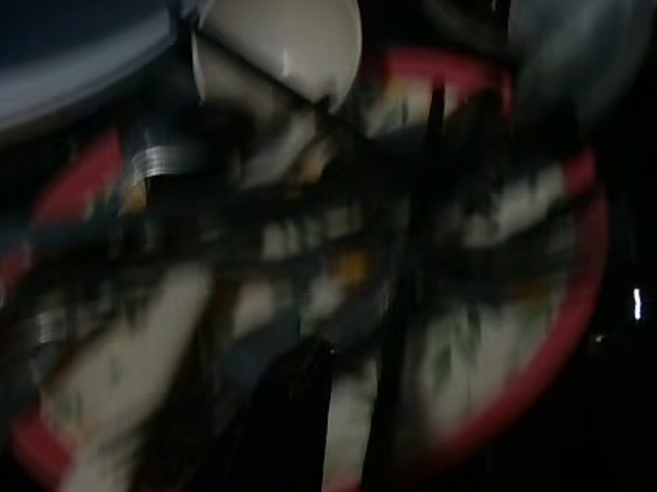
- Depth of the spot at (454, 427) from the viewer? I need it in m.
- Around 0.16m.
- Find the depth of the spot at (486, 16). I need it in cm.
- Around 25cm.
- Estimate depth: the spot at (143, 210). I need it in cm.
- Around 23cm.
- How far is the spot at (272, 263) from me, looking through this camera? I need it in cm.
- Around 21cm.
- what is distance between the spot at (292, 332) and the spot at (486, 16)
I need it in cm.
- Around 15cm.
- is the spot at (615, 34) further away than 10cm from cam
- Yes.
